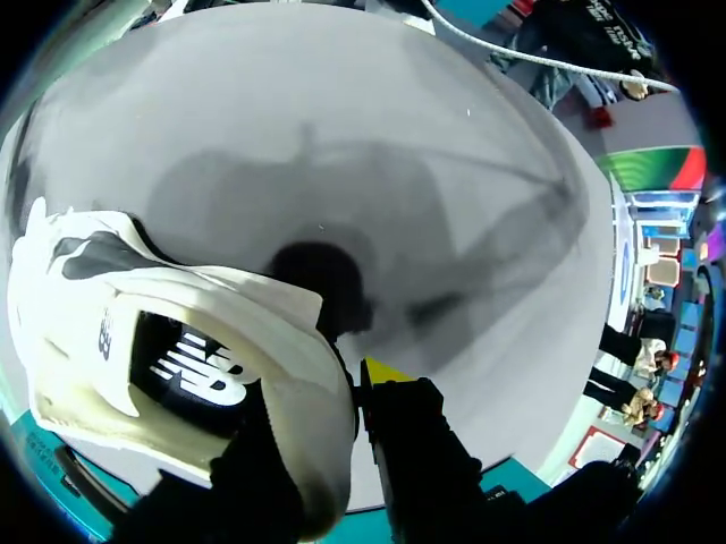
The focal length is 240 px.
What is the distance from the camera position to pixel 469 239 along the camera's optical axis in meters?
0.194

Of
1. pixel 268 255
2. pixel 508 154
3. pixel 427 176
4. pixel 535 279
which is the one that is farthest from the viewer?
pixel 535 279

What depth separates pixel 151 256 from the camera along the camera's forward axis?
0.421 feet

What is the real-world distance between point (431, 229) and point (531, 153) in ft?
0.666

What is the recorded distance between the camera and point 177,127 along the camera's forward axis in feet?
0.405

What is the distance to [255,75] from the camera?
13.5 centimetres

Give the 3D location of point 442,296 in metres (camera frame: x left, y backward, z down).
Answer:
(-0.074, -0.191, 0.021)

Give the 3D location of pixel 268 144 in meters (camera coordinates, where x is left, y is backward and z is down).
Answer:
(0.061, -0.146, -0.090)

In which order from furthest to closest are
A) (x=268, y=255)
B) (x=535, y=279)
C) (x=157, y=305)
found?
(x=535, y=279) → (x=268, y=255) → (x=157, y=305)

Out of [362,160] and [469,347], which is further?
[469,347]

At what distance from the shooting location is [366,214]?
0.552 feet

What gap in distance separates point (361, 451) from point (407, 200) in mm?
233

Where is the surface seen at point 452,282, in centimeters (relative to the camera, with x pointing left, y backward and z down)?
(-8.3, -19.2, 1.0)

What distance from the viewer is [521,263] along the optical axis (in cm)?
21.7

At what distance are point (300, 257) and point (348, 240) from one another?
1.40 inches

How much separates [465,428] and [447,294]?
7.20 inches

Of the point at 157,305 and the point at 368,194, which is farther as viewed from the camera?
the point at 368,194

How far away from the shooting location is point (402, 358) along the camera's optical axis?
0.610 feet

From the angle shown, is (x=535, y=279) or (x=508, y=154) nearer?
(x=508, y=154)

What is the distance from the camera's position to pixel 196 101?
125 millimetres

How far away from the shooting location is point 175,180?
0.130 meters

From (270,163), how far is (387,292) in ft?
0.414

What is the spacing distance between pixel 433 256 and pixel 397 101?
5.44 inches
